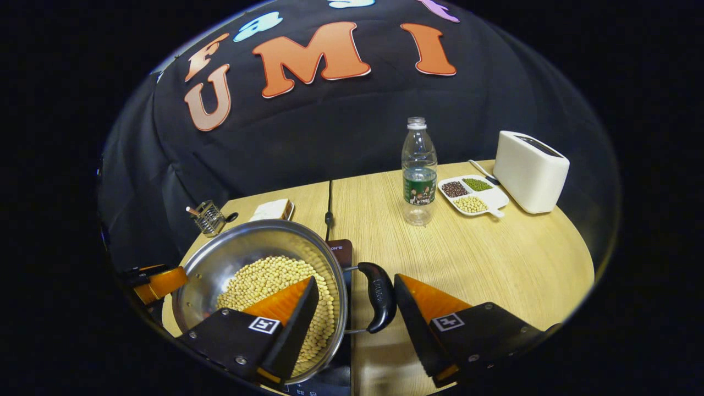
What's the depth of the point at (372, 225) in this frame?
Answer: roughly 14.3 in
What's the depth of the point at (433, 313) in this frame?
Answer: roughly 2.9 in
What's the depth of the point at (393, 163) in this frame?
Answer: roughly 23.9 in
